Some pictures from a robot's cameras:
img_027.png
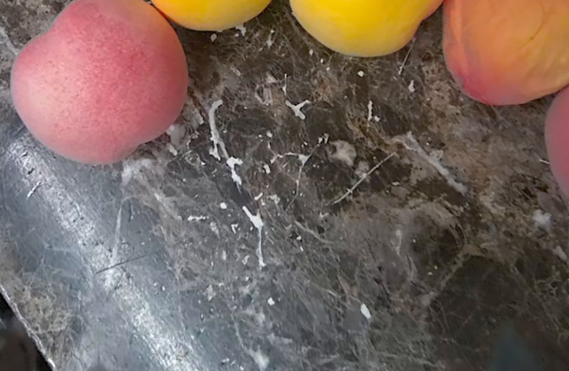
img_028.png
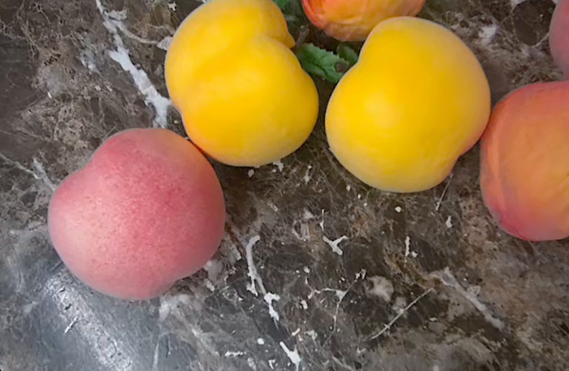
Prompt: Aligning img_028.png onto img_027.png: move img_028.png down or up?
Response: Up

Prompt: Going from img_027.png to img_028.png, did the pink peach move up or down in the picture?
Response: Down

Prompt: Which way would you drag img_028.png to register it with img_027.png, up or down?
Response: Up

